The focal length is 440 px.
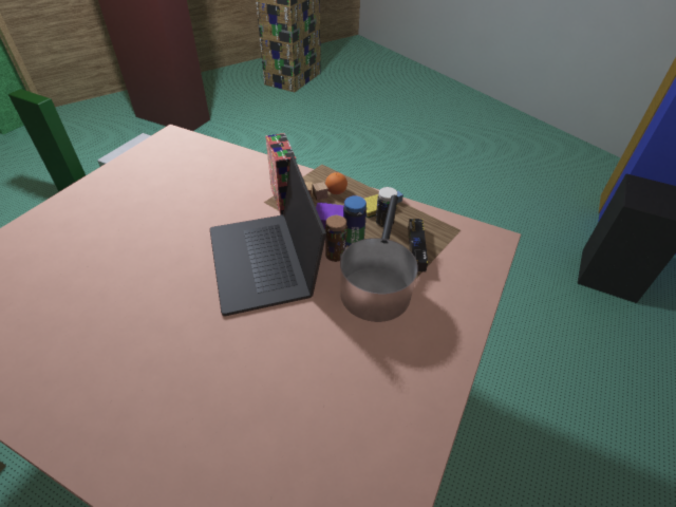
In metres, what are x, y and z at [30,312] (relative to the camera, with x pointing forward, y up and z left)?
(1.144, -0.152, 0.798)

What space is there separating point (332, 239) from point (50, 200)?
988 mm

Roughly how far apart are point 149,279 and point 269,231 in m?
0.370

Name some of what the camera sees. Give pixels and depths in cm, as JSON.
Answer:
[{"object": "box", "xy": [279, 166], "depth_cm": 131.3}, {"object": "laptop", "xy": [269, 254], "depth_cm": 129.6}, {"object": "jar", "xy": [355, 219], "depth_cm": 125.8}, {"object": "pot", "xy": [378, 275], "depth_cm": 125.6}]

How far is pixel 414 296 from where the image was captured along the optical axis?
120.8 centimetres

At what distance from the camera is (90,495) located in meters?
0.838

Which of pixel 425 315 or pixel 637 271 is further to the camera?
pixel 637 271

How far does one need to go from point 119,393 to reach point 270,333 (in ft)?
1.183

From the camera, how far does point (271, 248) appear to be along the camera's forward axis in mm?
1312

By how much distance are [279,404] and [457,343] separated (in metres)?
0.459

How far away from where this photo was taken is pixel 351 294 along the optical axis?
110.8 centimetres

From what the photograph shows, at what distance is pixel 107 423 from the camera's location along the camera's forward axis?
3.082 feet

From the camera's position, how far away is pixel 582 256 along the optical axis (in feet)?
7.987

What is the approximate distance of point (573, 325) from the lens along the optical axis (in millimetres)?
2120

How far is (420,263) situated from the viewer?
1250 millimetres

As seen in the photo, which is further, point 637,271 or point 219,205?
point 637,271

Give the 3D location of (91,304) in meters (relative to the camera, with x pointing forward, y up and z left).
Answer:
(1.165, -0.135, 0.651)

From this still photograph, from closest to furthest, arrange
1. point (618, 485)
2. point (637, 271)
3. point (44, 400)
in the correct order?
point (44, 400)
point (618, 485)
point (637, 271)
